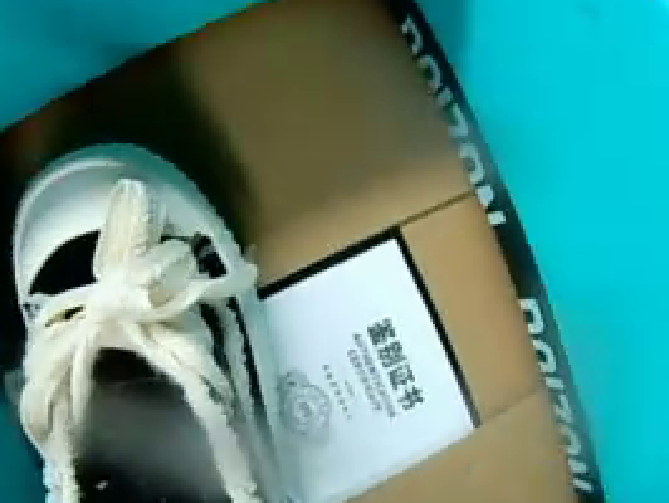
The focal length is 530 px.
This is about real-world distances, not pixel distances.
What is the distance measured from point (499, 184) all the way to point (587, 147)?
0.063 m

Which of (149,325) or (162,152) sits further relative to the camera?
(162,152)

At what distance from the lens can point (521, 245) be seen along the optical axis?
0.247 meters

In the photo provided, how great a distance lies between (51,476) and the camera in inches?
5.65

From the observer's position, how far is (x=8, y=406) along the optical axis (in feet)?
0.665

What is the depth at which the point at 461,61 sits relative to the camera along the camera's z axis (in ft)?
0.772

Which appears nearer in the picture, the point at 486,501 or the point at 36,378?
the point at 36,378

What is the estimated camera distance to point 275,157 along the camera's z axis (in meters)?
0.259

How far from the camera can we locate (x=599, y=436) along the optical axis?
233mm

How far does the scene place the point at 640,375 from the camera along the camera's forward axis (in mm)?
199

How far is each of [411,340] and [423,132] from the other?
0.108 m

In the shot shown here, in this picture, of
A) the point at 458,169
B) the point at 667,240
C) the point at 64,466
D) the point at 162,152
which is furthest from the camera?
the point at 458,169

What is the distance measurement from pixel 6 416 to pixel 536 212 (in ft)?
0.841

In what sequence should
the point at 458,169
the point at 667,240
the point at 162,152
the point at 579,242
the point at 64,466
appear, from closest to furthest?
the point at 64,466, the point at 667,240, the point at 579,242, the point at 162,152, the point at 458,169

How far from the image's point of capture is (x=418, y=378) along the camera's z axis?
263mm

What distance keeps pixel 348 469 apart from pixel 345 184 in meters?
0.143

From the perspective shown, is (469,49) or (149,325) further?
(469,49)

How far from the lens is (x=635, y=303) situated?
0.627 feet

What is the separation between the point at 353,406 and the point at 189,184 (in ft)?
0.436

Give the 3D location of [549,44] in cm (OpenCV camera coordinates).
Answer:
(8.2, -8.3, 18.2)

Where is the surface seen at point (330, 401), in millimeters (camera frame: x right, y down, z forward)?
(-2, 74, 256)

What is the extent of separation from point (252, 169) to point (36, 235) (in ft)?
0.356

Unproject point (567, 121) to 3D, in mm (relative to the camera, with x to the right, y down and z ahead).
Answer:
(91, -54, 192)
